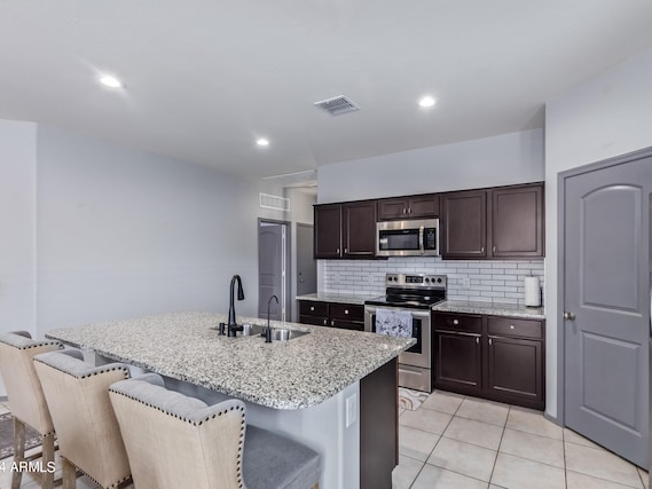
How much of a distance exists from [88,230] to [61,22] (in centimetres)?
241

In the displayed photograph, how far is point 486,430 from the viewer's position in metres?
2.85

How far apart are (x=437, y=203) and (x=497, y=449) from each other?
236cm

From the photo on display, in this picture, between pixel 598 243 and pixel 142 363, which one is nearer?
pixel 142 363

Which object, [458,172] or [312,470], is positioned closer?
[312,470]

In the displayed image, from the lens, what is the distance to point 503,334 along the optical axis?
10.7 feet

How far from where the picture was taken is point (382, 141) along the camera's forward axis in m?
4.03

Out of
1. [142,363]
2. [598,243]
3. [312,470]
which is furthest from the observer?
[598,243]

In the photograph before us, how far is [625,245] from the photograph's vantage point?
2.36m

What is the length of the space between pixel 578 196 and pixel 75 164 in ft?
15.5

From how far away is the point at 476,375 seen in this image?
3.41 meters

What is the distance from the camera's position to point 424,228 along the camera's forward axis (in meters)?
3.93

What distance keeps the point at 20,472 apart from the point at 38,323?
1.81 metres

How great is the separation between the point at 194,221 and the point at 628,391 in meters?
4.85

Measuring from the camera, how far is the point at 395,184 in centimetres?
455

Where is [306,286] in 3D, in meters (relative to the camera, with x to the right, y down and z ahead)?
(-0.37, 0.82, 6.99)

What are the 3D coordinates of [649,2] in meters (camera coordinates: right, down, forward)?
(1.66, -1.24, 1.77)

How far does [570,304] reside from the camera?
277 centimetres

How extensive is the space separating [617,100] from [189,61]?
292cm

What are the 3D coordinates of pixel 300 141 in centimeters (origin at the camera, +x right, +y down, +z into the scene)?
(-28, -116, 403)

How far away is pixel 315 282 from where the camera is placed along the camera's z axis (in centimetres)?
732

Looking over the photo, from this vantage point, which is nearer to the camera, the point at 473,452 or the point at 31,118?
the point at 473,452

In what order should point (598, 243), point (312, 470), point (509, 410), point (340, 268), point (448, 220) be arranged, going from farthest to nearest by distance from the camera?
point (340, 268)
point (448, 220)
point (509, 410)
point (598, 243)
point (312, 470)
